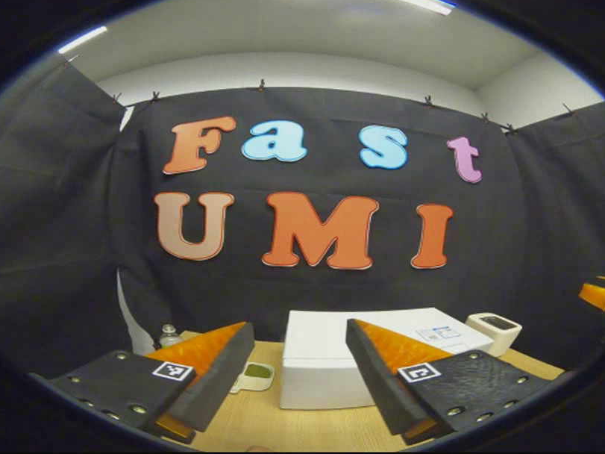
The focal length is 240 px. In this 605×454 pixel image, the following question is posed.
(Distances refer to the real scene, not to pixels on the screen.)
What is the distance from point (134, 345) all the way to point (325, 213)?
1187 mm

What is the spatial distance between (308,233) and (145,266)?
73.7 centimetres

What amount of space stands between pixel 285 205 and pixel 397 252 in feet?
1.498

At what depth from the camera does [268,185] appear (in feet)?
2.725

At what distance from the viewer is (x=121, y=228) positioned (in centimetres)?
82.4

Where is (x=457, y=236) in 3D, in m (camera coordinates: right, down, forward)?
(0.637, 0.042, 0.831)

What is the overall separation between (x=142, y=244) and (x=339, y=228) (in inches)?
33.07

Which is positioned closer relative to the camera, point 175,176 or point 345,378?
point 345,378

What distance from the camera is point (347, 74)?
96.4 cm

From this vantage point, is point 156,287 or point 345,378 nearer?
point 345,378

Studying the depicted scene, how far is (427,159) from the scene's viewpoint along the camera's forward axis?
81.7 centimetres

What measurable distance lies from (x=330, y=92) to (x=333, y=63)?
0.361 m

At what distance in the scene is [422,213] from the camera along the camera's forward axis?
0.824 m

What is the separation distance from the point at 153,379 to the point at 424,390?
10.5 centimetres

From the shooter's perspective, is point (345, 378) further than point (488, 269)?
No

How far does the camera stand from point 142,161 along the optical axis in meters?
0.896

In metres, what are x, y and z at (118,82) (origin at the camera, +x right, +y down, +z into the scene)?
(-1.236, -1.135, 0.959)

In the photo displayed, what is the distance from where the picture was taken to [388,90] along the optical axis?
92.2 centimetres

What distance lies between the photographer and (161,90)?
0.979 metres

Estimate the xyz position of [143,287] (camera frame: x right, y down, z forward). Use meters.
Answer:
(-0.706, 0.306, 0.863)

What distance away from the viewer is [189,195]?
840 millimetres
